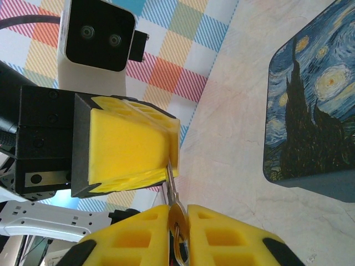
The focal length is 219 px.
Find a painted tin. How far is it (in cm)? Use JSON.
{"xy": [310, 111], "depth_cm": 14.5}
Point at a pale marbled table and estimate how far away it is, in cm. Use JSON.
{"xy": [233, 166], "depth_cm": 36.0}
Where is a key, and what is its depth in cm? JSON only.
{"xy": [176, 223], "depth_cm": 9.0}
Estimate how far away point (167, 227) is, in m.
0.072
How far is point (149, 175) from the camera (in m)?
0.102
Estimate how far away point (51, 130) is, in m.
0.135
